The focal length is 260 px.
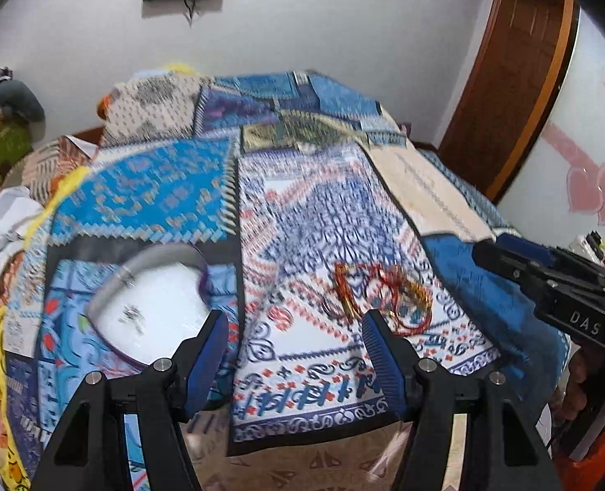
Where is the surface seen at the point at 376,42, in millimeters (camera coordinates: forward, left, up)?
(1189, -483, 1297)

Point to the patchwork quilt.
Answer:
(328, 207)

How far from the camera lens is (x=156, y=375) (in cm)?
6.4

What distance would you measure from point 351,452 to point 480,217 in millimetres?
350

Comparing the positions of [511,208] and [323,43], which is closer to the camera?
[511,208]

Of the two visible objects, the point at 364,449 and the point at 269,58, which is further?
the point at 269,58

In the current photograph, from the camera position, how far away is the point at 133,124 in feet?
1.358

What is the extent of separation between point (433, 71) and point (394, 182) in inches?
75.55

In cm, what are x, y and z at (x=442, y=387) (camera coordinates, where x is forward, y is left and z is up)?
(6.1, -4.3, -4.3)

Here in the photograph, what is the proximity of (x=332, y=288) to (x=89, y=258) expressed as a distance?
21.6 cm

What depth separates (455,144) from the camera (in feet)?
5.730

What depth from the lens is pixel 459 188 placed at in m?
0.348

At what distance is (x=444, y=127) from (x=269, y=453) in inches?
96.66

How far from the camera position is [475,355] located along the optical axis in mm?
122

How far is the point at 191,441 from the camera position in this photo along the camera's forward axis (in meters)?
0.108

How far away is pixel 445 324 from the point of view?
0.491 feet

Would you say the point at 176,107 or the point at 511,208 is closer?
the point at 176,107

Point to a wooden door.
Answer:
(515, 86)

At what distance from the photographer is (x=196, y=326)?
14.4cm

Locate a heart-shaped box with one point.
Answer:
(150, 305)
